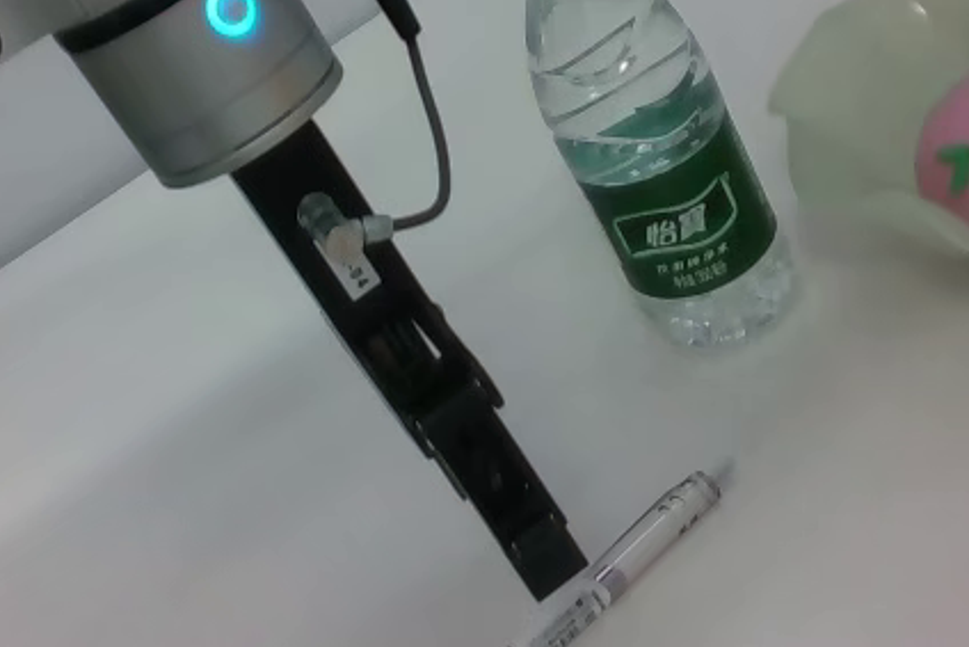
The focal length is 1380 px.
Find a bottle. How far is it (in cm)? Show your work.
Position in the image: (627, 92)
Endpoints: (563, 152), (713, 77)
Size in pixels = sqrt((713 - 563)^2 + (152 - 77)^2) = 168 px
Real size: about 5.7 cm
Distance = focal length * real size / size in pixels = 1380 * 5.7 / 168 = 46.8 cm
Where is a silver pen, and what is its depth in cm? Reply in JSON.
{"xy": [590, 595], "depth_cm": 43.2}
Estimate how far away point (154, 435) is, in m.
0.647
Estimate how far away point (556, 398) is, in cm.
53.3
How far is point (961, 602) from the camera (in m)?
0.382
